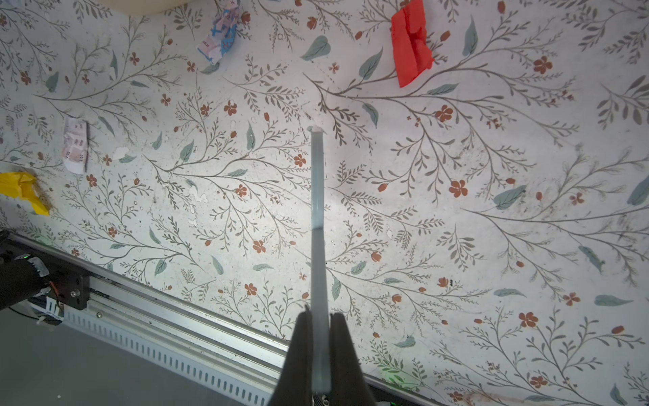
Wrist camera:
**Estimate how far from the lens the blue-white scrap near column 218, row 38 is.**
Roughly 258 mm from the viewpoint.

**Which is closer to the camera if you compare the point at column 510, row 77 and the pink-white scrap near column 75, row 144?**
Pretty sure it's the point at column 510, row 77.

**What depth would a depth sensor at the camera report for the point at column 428, row 364?**
The depth is 290 mm.

**Estimate the camera's range to the point at column 340, row 133.**
The point at column 340, row 133 sits about 259 mm away.

**the depth at the point at column 217, row 149?**
Maybe 293 mm.

**Give an estimate of the distance between the pink-white scrap near column 75, row 144 and the blue-white scrap near column 218, row 38.**
The distance is about 263 mm.

